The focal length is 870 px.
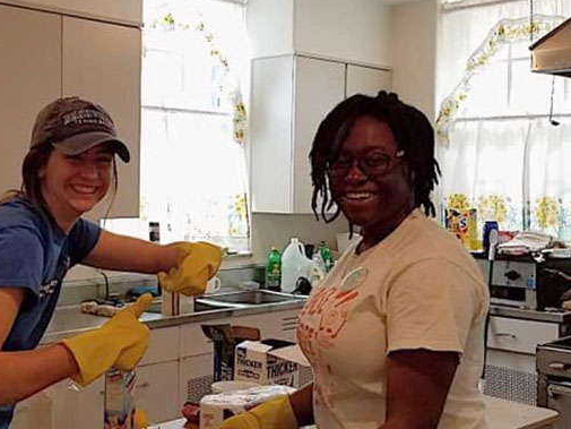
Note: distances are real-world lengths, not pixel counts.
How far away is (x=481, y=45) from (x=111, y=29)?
7.61 feet

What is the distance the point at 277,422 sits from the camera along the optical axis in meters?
1.90

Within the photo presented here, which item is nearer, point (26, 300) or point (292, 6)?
point (26, 300)

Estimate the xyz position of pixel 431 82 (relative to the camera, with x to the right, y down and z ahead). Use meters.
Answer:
(0.89, -0.81, 5.39)

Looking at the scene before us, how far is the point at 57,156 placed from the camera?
1.69 metres

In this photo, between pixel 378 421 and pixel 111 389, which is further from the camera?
pixel 111 389

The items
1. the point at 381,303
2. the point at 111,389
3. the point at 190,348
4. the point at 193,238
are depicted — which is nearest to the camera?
the point at 381,303

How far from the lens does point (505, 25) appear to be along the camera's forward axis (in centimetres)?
506

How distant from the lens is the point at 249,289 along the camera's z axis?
499cm

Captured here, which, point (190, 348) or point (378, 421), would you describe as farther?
point (190, 348)

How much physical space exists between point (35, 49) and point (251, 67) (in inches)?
68.1

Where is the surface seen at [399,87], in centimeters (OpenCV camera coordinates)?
(71, -80, 553)

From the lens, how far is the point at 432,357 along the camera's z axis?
4.76 feet

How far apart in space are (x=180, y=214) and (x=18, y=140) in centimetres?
133

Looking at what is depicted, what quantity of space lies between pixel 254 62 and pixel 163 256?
3092mm

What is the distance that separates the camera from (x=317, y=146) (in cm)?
172

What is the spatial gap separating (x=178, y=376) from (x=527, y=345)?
171 centimetres

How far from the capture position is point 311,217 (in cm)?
540

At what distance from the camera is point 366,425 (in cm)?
159

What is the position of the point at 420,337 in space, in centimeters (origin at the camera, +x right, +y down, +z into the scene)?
(22, 20, 144)

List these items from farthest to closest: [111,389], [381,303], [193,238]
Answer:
1. [193,238]
2. [111,389]
3. [381,303]

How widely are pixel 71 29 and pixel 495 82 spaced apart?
2562mm

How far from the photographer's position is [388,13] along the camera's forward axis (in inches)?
218
